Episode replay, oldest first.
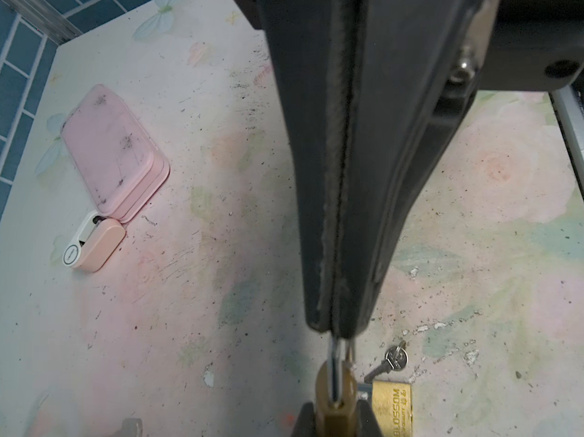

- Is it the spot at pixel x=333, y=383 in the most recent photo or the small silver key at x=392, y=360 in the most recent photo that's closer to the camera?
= spot at pixel x=333, y=383 in the most recent photo
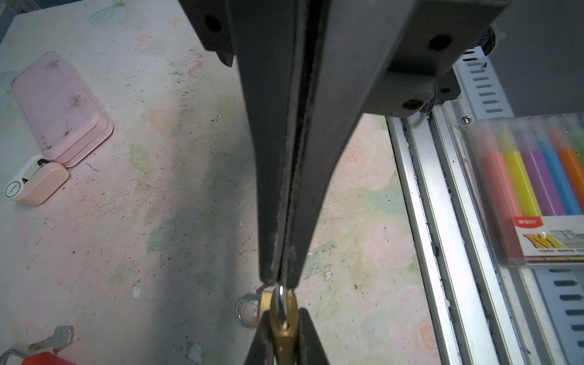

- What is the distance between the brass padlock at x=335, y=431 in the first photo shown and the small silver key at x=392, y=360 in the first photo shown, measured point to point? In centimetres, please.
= 16.3
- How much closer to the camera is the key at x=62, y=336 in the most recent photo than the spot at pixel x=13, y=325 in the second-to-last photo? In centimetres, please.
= 20.5
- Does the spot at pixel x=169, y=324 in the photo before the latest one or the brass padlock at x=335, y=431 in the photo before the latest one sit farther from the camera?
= spot at pixel x=169, y=324 in the photo before the latest one
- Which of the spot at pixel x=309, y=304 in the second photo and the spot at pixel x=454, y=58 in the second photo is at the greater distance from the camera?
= spot at pixel x=309, y=304 in the second photo
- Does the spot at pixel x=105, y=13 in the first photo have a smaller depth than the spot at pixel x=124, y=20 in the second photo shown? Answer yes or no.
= No.
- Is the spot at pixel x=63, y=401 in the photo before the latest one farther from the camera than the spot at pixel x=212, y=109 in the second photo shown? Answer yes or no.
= Yes.
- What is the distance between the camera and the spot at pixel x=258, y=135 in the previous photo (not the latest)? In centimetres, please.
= 35.2
